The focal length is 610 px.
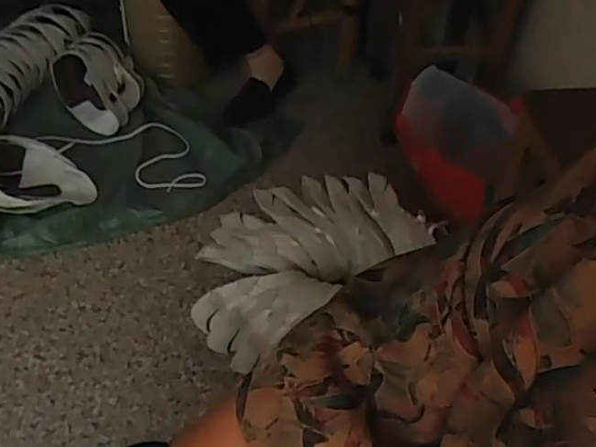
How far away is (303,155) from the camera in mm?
1447

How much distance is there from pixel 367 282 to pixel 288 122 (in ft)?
3.644

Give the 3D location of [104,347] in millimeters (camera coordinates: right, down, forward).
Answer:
(-318, 204, 991)

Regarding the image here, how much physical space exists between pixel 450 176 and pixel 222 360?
0.514m

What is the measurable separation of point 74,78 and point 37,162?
0.970 ft

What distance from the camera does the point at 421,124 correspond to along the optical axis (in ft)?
3.890

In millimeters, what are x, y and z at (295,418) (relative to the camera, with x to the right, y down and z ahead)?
(-1, 106, 333)

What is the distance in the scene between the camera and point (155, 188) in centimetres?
124.4

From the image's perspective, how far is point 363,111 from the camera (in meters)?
1.468

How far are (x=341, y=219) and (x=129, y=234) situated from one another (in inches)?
16.87

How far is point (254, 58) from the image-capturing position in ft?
4.929

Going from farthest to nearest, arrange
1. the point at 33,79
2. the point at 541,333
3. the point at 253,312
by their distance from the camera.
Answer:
1. the point at 33,79
2. the point at 253,312
3. the point at 541,333

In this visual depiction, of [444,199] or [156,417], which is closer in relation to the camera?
[156,417]

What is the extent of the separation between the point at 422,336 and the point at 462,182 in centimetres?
83.5

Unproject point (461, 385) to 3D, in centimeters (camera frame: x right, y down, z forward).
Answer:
(7.7, 7.6, 28.9)

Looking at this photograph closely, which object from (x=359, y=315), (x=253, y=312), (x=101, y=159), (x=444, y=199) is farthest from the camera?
(x=101, y=159)

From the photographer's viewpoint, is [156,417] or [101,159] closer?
[156,417]

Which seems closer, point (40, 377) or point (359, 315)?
point (359, 315)

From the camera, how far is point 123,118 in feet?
4.601

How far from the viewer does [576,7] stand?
1.003 metres

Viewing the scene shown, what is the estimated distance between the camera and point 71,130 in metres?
1.420

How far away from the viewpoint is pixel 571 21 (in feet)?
3.343

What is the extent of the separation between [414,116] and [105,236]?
25.21 inches
